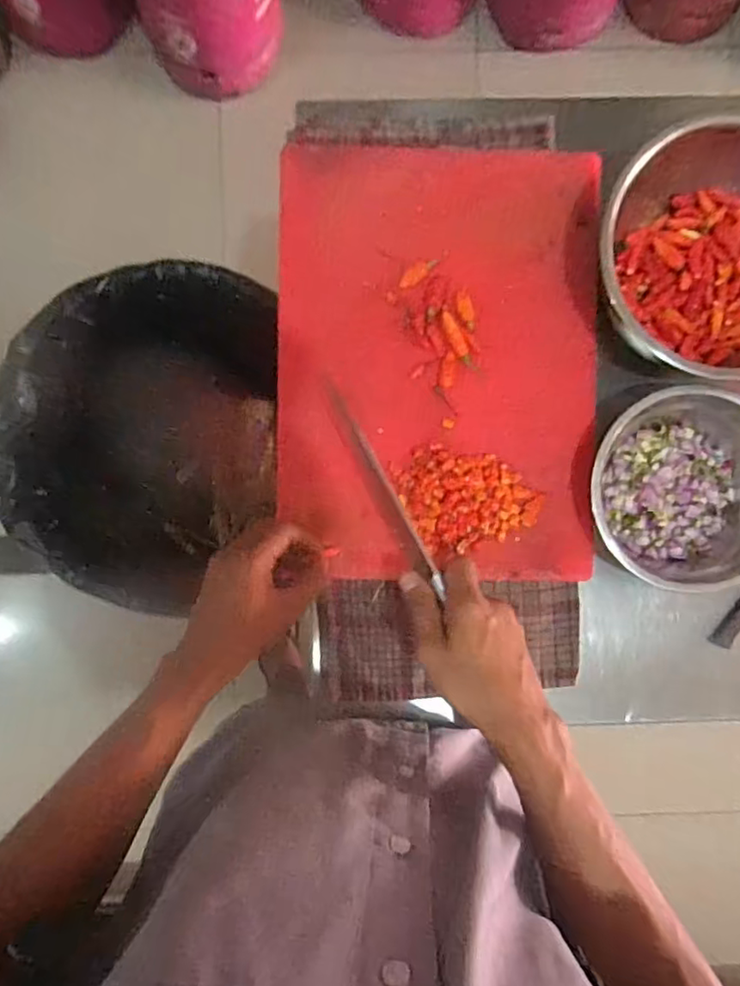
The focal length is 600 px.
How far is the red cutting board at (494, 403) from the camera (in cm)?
55.1
